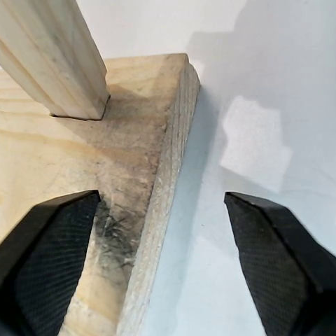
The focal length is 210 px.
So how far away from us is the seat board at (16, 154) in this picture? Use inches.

4.9 in

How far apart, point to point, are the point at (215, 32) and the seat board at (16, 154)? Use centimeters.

14.6 cm

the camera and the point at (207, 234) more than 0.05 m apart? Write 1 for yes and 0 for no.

1

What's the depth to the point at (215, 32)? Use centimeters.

14.5 cm

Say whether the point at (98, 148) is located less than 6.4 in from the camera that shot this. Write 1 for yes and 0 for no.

1

